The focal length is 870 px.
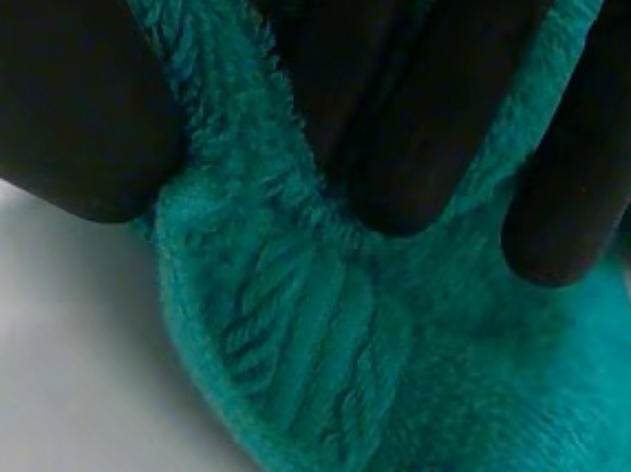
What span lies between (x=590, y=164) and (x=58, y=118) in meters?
0.075

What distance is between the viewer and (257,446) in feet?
0.368

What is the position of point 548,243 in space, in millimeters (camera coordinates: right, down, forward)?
(32, 1, 123)

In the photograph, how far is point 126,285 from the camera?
123 millimetres

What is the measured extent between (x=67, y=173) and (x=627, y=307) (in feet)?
0.411

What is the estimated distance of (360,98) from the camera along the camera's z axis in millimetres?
131

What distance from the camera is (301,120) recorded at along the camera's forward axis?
0.126m

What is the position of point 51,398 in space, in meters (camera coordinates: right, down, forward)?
(-0.033, 0.020, 0.106)

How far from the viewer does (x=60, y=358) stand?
110 mm

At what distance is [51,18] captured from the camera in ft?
0.229

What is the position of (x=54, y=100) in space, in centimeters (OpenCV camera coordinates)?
(-2.3, -1.2, 7.6)

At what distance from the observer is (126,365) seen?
0.373ft

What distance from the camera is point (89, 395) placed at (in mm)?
108

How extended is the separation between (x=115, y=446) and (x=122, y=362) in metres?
0.013

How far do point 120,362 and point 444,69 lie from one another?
62mm

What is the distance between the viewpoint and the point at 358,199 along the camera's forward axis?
5.04 inches
